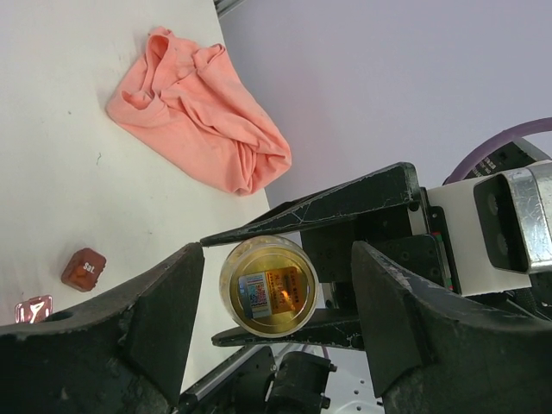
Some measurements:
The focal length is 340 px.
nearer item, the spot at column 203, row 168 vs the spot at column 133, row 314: The spot at column 133, row 314
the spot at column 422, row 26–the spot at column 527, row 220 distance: 608 millimeters
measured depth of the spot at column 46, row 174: 347 millimeters
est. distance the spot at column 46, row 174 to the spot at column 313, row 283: 334 millimeters
